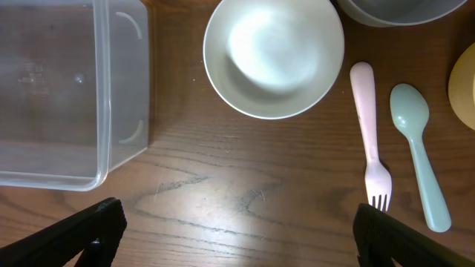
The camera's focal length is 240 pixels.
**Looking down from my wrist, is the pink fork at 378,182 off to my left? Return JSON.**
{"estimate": false}

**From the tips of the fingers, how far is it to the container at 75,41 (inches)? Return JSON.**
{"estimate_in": 11.3}

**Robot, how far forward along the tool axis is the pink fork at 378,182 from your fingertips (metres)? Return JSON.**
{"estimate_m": 0.135}

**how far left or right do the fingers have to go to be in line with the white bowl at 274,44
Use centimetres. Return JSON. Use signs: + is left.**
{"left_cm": -3.9}

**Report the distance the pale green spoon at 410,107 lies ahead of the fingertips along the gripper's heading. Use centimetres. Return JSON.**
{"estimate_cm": 15.2}

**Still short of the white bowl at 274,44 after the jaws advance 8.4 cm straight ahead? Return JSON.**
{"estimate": true}

